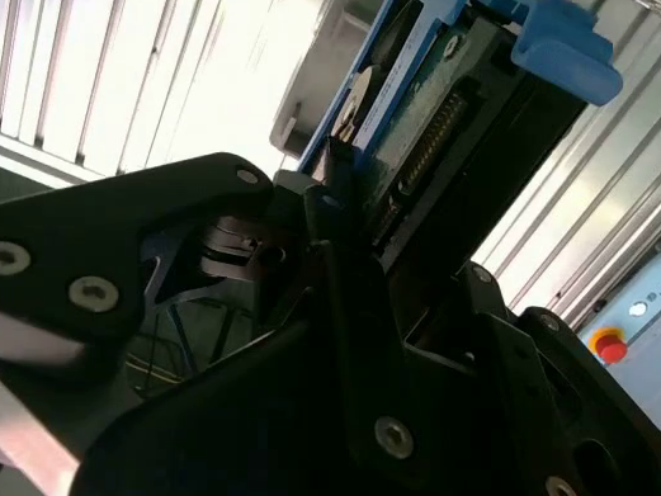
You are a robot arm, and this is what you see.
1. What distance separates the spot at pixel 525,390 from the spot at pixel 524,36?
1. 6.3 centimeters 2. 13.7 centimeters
1
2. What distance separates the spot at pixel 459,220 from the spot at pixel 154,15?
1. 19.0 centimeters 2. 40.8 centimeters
2
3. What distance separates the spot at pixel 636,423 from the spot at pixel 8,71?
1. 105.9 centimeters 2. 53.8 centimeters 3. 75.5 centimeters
2
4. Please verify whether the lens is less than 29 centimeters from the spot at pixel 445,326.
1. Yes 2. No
1
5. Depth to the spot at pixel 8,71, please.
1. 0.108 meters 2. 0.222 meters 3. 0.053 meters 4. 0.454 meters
4
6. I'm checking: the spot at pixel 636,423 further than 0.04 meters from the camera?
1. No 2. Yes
2
